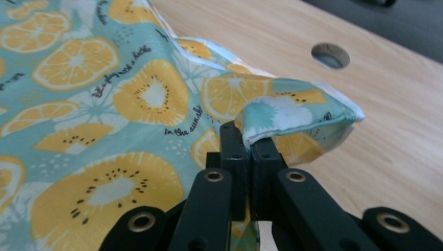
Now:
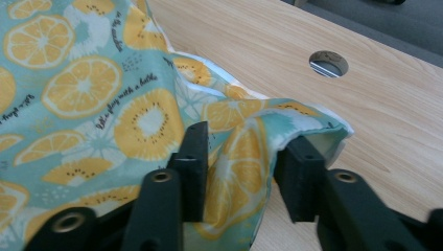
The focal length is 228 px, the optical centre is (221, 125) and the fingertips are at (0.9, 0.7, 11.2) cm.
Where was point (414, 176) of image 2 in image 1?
[415, 166]
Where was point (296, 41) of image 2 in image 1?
[297, 32]
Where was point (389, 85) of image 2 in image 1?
[389, 78]
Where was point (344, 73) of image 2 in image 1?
[345, 66]
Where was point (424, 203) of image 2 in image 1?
[425, 193]
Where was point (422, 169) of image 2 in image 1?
[423, 160]
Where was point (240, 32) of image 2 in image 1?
[242, 22]
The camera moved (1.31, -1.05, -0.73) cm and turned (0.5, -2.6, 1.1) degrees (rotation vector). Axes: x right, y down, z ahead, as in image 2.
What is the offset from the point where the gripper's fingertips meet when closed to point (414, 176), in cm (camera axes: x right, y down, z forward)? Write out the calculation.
Same point in image 1: (415, 166)
Lens distortion: small
With the camera's turn undone = (415, 166) rotated by (-0.5, 2.6, -1.1) degrees = (435, 166)
Disparity in x = 435 - 414 = 21 px
Pixels from centre = 435 - 221 = 214 px
Depth = (focal length · move right - pixels from centre · move ahead) / disparity = (228 · 1.31 - 214 · (-0.73)) / 21 = (298.68 - (-156.22)) / 21 = 454.9 / 21 = 21.7 cm
Right of the camera ≈ 18.6 cm
Down from the camera ≈ 4.9 cm
From the fingertips = (right, down, depth) - fingertips = (18.6, 4.9, 21.7) - (0.9, 0.7, 11.2) = (17.7, 4.2, 10.5) cm
Is that point where the fingertips would close? no
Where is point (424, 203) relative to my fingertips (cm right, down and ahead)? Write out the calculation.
Same point in image 1: (425, 193)
Lens distortion: small
With the camera's turn undone = (425, 193) rotated by (-0.5, 2.6, -1.1) degrees = (446, 194)
Disparity in x = 446 - 424 = 22 px
Pixels from centre = 446 - 221 = 225 px
Depth = (focal length · move right - pixels from centre · move ahead) / disparity = (228 · 1.31 - 225 · (-0.73)) / 22 = (298.68 - (-164.25)) / 22 = 462.93 / 22 = 21.0 cm
Right of the camera ≈ 18.9 cm
Down from the camera ≈ 7.3 cm
From the fingertips = (right, down, depth) - fingertips = (18.9, 7.3, 21.0) - (0.9, 0.7, 11.2) = (18.0, 6.6, 9.8) cm
Is that point where the fingertips would close? no
